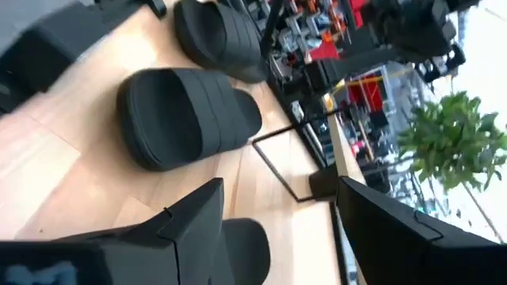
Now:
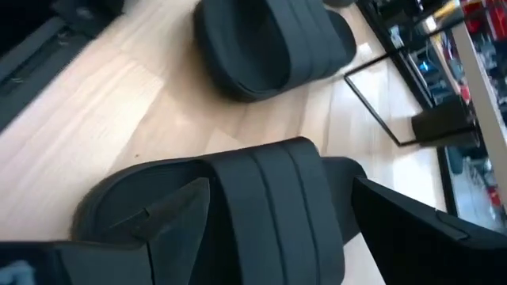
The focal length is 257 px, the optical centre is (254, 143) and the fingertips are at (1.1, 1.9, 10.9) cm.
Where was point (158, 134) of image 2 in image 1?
[68, 207]
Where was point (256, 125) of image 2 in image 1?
[169, 192]
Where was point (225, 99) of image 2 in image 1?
[141, 169]
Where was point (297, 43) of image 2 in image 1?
[209, 124]
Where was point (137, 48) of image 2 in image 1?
[56, 122]
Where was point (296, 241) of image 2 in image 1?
out of view
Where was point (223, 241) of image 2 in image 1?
out of view
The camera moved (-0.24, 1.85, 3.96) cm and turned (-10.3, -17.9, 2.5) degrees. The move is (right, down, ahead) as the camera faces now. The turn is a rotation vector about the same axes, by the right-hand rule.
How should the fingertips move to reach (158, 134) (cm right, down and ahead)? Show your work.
In image 1: (68, 207)
Lens distortion: small
Without the rotation = (68, 207) rotated by (10.3, 17.9, -2.5) degrees = (175, 159)
Disparity in y = 159 − 134 = 25 px
Pixels from centre = 159 − 143 = 16 px
Depth = (focal length × move down − pixels from centre × move ahead) ÷ disparity = (257 × 1.85 − 16 × 3.96) ÷ 25 = (475.45 − 63.36) ÷ 25 = 412.09 ÷ 25 = 16.5 cm
Right of the camera = (x − centre x) × depth ÷ focal length = (158 − 254) × 16.5 ÷ 257 = -6.2 cm
Down from the camera = (y − centre y) × depth ÷ focal length = (134 − 143) × 16.5 ÷ 257 = -0.6 cm
From the fingertips = (right, down, depth) − fingertips = (-6.2, -0.6, 16.5) − (1.1, 1.9, 10.9) = (-7.3, -2.5, 5.6) cm
Between the fingers? no
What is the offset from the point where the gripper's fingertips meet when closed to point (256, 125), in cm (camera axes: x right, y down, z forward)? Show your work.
In image 1: (169, 192)
Lens distortion: small
Without the rotation = (169, 192) rotated by (10.3, 17.9, -2.5) degrees = (254, 145)
Disparity in y = 145 − 125 = 20 px
Pixels from centre = 145 − 143 = 2 px
Depth = (focal length × move down − pixels from centre × move ahead) ÷ disparity = (257 × 1.85 − 2 × 3.96) ÷ 20 = (475.45 − 7.92) ÷ 20 = 467.53 ÷ 20 = 23.4 cm
Right of the camera = (x − centre x) × depth ÷ focal length = (256 − 254) × 23.4 ÷ 257 = 0.2 cm
Down from the camera = (y − centre y) × depth ÷ focal length = (125 − 143) × 23.4 ÷ 257 = -1.6 cm
From the fingertips = (right, down, depth) − fingertips = (0.2, -1.6, 23.4) − (1.1, 1.9, 10.9) = (-0.9, -3.5, 12.5) cm
Between the fingers? no
